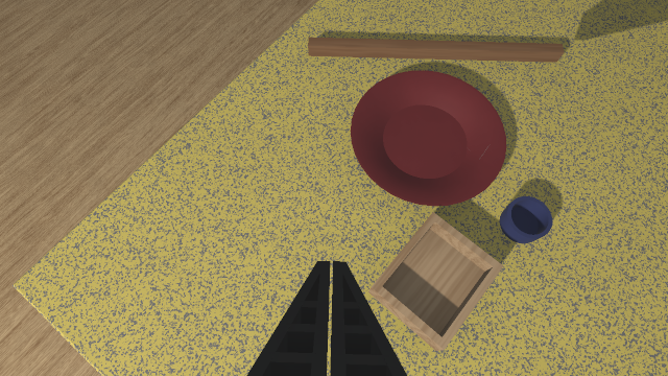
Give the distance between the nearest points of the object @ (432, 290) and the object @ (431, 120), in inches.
0.3 in
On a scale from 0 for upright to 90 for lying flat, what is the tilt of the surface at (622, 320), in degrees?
90°
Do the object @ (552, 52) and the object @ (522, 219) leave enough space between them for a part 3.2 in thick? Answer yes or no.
yes
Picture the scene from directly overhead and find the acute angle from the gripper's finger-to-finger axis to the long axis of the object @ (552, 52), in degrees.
1°
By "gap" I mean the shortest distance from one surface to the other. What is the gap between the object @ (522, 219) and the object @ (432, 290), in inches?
1.3 in
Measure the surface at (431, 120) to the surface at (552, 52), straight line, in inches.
6.0 in
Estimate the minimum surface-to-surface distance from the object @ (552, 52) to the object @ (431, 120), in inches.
1.1 in
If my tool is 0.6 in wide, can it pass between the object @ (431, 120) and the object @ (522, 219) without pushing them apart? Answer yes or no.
yes
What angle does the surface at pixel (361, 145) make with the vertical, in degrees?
68°
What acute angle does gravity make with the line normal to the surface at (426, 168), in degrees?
0°
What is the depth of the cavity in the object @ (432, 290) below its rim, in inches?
0.7 in
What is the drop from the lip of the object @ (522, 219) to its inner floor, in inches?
0.7 in
